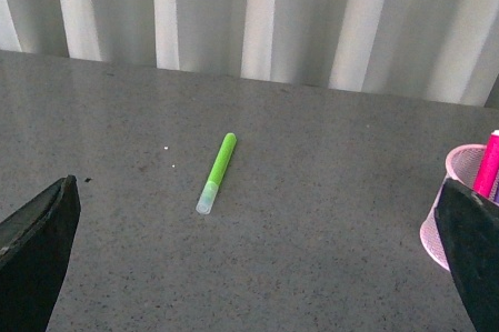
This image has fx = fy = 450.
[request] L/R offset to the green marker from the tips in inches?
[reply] 0.4 to the left
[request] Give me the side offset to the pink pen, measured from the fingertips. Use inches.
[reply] 9.3 to the right
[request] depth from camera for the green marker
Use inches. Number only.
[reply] 19.3
